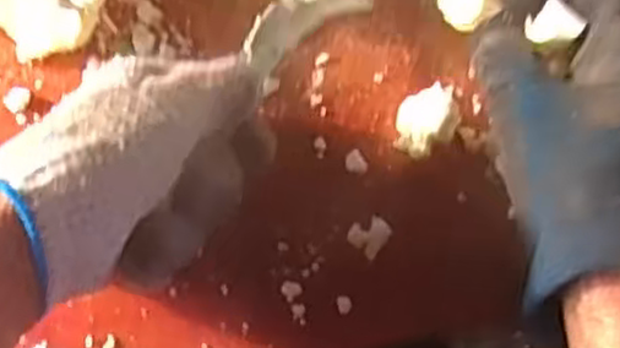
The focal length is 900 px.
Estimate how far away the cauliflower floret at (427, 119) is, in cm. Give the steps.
Edges: (427, 87), (427, 154)
True size ≈ 3.0 cm
Size in the image = 154 - 87 = 67 px
Depth = focal length · true size / size in the image = 900 · 3.0 / 67 = 40.3 cm
